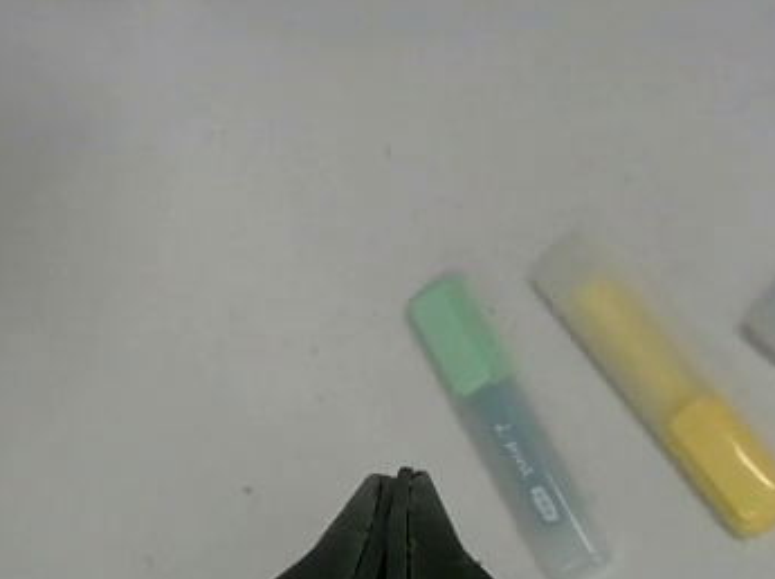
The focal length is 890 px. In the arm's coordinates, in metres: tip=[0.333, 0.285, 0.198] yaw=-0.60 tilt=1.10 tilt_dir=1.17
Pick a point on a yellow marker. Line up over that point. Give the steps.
Yellow marker: pixel (728, 465)
Where the gripper would land: (599, 517)
Gap right in the picture: about 0.044 m
Gap up in the picture: about 0.015 m
Picture right, in the arm's axes = (cos(yaw), sin(yaw)) = (cos(-0.60), sin(-0.60)) = (0.825, -0.565)
Picture up, in the arm's axes = (-sin(yaw), cos(yaw)) = (0.565, 0.825)
Move = gap right * picture right + gap up * picture up = 0.044 * (0.825, -0.565) + 0.015 * (0.565, 0.825) = (0.045, -0.012) m
New position = tip + move = (0.333, 0.285) + (0.045, -0.012) = (0.378, 0.273) m
Distance to move = sqrt(0.045^2 + (-0.012)^2) = 0.047 m
Already lined up (within 0.02 m)? 0.047 >= 0.02, so no
